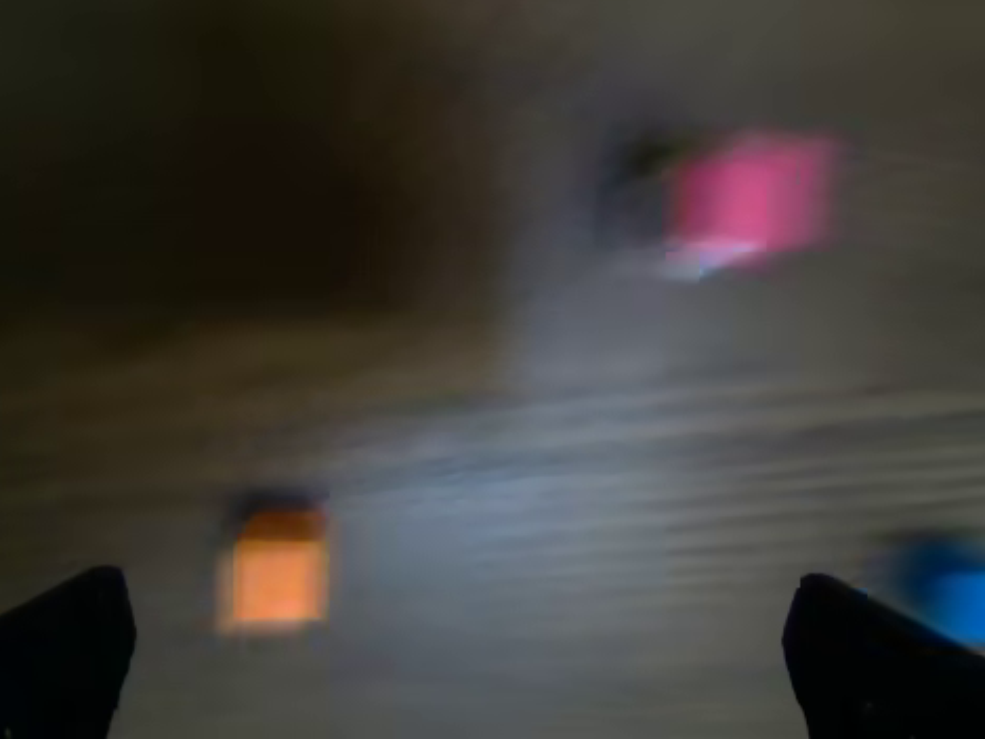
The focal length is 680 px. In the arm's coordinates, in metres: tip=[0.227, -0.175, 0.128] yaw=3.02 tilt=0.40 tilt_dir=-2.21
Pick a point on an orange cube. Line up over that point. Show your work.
Orange cube: at (278, 572)
Where the gripper would land: (393, 419)
Offset right in the picture ≈ -0.036 m
Offset up in the picture ≈ -0.041 m
Picture right, in the arm's axes = (cos(yaw), sin(yaw)) = (cos(3.02), sin(3.02)) = (-0.993, 0.121)
Picture up, in the arm's axes = (-sin(yaw), cos(yaw)) = (-0.121, -0.993)
Move = offset right · picture right + offset up · picture up = -0.036 · (-0.993, 0.121) + (-0.041) · (-0.121, -0.993) = (0.041, 0.036) m
Goal = tip + move = (0.227, -0.175) + (0.041, 0.036) = (0.268, -0.139) m
Distance to move = √(0.041² + 0.036²) = 0.055 m
Lined up already (within 0.02 m)? 0.055 ≥ 0.02, so no
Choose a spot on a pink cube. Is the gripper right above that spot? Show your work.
Pink cube: at (752, 194)
Where the gripper would land: (393, 419)
Offset right in the picture ≈ 0.088 m
Offset up in the picture ≈ 0.070 m
Picture right, in the arm's axes = (cos(yaw), sin(yaw)) = (cos(3.02), sin(3.02)) = (-0.993, 0.121)
Picture up, in the arm's axes = (-sin(yaw), cos(yaw)) = (-0.121, -0.993)
Move = offset right · picture right + offset up · picture up = 0.088 · (-0.993, 0.121) + 0.070 · (-0.121, -0.993) = (-0.096, -0.059) m
Goal = tip + move = (0.227, -0.175) + (-0.096, -0.059) = (0.131, -0.234) m
Distance to move = √((-0.096)² + (-0.059)²) = 0.113 m
Lined up (within 0.02 m)? 0.113 ≥ 0.02, so no
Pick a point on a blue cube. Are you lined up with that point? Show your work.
Blue cube: at (983, 599)
Where the gripper would land: (393, 419)
Offset right in the picture ≈ 0.219 m
Offset up in the picture ≈ -0.069 m
Picture right, in the arm's axes = (cos(yaw), sin(yaw)) = (cos(3.02), sin(3.02)) = (-0.993, 0.121)
Picture up, in the arm's axes = (-sin(yaw), cos(yaw)) = (-0.121, -0.993)
Move = offset right · picture right + offset up · picture up = 0.219 · (-0.993, 0.121) + (-0.069) · (-0.121, -0.993) = (-0.209, 0.095) m
Goal = tip + move = (0.227, -0.175) + (-0.209, 0.095) = (0.018, -0.080) m
Distance to move = √((-0.209)² + 0.095²) = 0.230 m
Lined up (within 0.02 m)? 0.230 ≥ 0.02, so no
